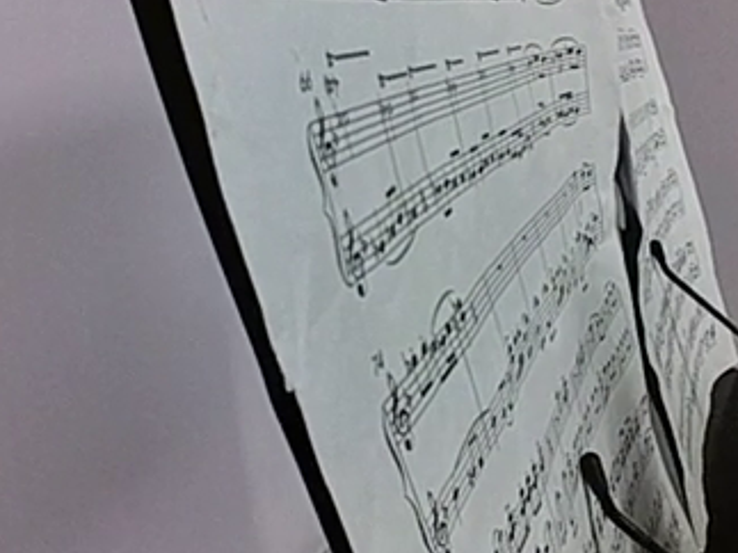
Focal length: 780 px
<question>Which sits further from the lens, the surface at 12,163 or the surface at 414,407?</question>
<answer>the surface at 12,163</answer>
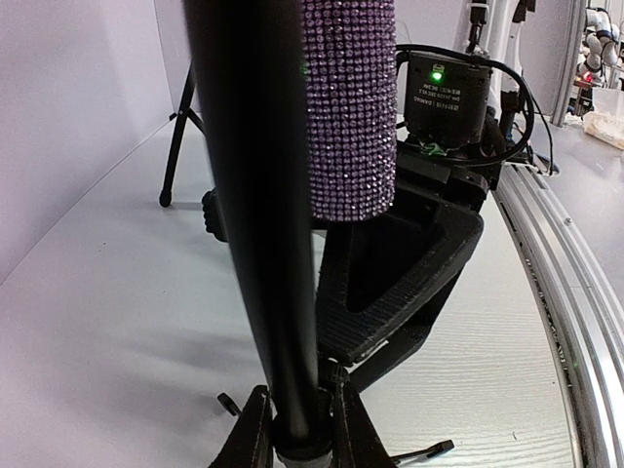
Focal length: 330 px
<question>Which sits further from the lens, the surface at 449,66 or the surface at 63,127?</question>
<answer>the surface at 63,127</answer>
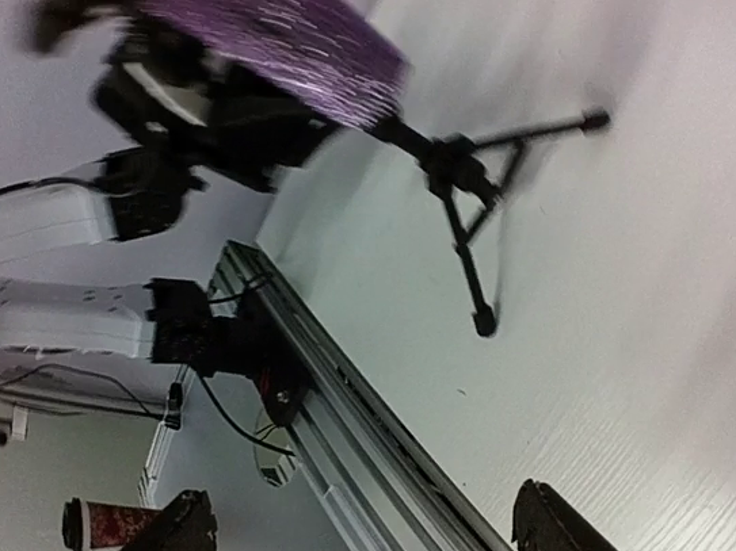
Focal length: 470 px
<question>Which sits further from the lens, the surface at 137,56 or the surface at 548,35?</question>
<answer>the surface at 548,35</answer>
